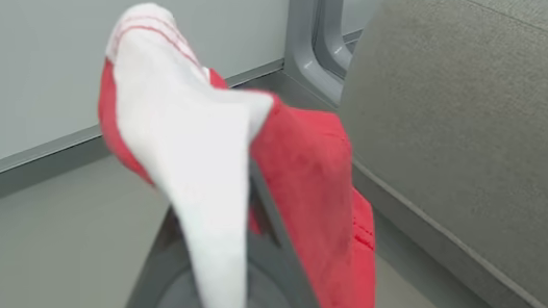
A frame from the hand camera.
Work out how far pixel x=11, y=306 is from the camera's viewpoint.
55.1 centimetres.
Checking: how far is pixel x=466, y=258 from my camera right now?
52.3 centimetres.
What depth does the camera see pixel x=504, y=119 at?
44.3 centimetres.
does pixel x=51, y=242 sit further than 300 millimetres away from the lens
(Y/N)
Y.
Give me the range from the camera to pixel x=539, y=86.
42.2 centimetres.
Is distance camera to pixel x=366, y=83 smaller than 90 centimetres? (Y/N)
Y.
